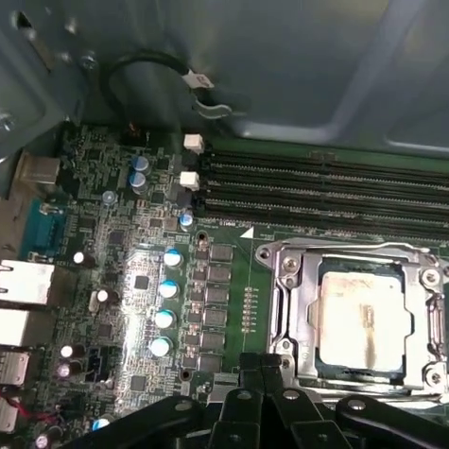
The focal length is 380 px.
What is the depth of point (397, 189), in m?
0.197
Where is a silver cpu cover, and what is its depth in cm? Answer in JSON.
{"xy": [360, 330], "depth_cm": 17.4}
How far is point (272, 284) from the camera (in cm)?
18.2
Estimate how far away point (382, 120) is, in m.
0.180
